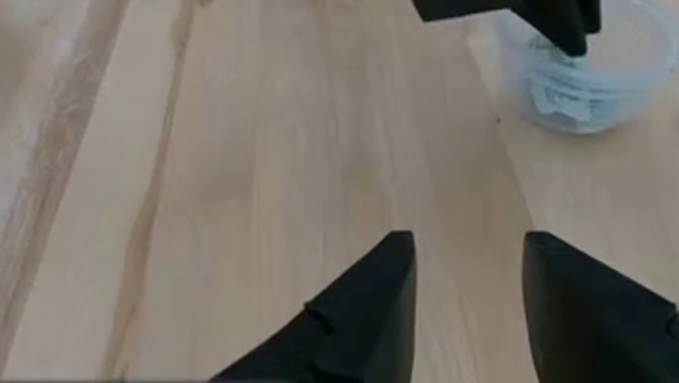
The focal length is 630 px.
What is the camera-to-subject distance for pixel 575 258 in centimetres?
9.0

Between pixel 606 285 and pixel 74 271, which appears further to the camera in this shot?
pixel 74 271

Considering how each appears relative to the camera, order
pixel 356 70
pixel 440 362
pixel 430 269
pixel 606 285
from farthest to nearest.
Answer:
pixel 356 70 > pixel 430 269 > pixel 440 362 > pixel 606 285

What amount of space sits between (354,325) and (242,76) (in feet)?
1.104

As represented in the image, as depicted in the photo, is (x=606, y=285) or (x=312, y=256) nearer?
(x=606, y=285)

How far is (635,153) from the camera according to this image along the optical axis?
13.40 inches

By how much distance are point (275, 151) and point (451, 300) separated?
0.128m

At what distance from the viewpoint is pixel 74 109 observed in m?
0.371

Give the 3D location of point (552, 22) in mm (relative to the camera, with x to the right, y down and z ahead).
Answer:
(114, -90, 320)

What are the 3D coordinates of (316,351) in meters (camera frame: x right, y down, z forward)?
(-0.002, 0.016, 0.066)

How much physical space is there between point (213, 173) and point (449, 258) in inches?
5.14

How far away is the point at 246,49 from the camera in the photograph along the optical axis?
41.1 centimetres

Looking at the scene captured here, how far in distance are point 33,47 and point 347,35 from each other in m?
0.199

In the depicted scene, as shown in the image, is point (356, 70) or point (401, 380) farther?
point (356, 70)

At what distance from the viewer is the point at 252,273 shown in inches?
11.49

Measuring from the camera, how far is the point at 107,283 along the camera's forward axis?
0.291 m

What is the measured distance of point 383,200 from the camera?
0.321m

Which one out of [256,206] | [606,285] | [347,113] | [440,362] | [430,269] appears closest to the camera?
[606,285]

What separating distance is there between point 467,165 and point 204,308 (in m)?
0.153

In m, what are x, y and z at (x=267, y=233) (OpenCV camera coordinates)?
(-0.033, 0.019, 0.308)

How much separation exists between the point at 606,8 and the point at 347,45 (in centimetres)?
17.0

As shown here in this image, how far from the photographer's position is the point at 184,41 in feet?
1.370

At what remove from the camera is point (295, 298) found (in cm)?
28.2
